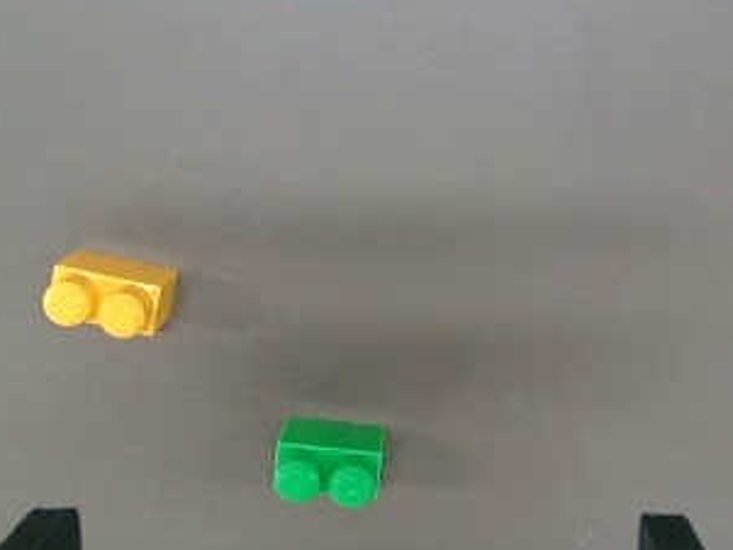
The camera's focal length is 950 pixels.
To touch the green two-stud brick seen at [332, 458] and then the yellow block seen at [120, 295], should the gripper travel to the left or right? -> Left
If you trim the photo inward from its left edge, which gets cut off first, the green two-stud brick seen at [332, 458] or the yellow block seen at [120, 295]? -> The yellow block
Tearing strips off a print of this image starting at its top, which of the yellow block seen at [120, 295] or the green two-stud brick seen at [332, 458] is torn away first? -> The yellow block
